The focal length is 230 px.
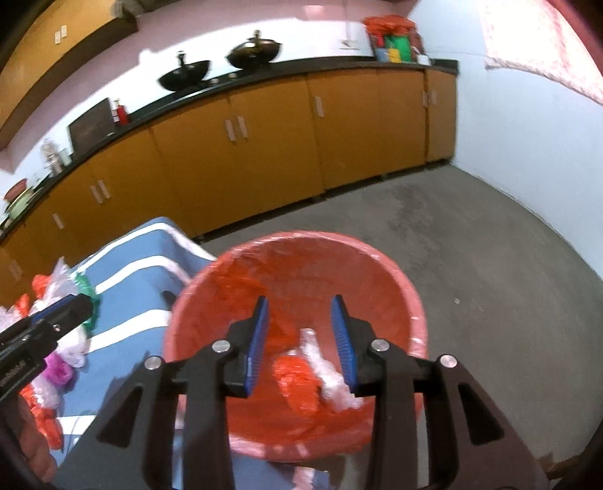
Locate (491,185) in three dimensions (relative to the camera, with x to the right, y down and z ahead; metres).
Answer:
(1.357, -0.429, 1.182)

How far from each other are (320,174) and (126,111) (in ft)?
4.52

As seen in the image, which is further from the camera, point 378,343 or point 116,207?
point 116,207

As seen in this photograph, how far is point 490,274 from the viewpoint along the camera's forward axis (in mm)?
713

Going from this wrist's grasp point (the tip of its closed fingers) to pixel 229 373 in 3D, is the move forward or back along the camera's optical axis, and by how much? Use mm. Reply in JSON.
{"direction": "back", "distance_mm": 66}

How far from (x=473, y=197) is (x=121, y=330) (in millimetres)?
1648

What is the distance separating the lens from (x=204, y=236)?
1225 millimetres

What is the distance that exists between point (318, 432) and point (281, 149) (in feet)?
3.64

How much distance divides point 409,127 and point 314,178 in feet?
2.31

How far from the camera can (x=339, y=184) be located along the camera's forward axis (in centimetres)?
128.1

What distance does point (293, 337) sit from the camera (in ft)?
1.33

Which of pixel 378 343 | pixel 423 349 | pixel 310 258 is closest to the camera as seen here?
pixel 378 343

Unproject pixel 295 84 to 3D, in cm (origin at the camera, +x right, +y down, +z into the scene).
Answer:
(-2.3, -74.0, 88.1)

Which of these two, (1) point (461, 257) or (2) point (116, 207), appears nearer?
(1) point (461, 257)

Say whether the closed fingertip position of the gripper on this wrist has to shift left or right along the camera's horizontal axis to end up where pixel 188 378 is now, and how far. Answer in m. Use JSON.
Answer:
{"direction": "left", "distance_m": 0.036}

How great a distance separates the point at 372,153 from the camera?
4.007ft

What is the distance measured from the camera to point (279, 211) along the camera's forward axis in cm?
131.7

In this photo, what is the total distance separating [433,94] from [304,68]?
87.0 cm

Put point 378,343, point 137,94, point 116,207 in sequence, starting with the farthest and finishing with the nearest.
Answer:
point 137,94 → point 116,207 → point 378,343

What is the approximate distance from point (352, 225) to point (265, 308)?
1054mm

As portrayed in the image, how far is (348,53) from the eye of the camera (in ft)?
4.14

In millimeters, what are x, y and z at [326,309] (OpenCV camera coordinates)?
(43, 105, 371)

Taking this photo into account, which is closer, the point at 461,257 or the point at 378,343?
the point at 378,343

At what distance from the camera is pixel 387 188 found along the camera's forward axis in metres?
1.32

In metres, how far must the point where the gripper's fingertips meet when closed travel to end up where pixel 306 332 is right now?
0.30

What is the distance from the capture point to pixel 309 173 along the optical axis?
1.18 m

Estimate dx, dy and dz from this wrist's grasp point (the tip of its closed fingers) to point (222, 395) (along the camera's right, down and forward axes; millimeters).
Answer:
(-24, 7, -74)
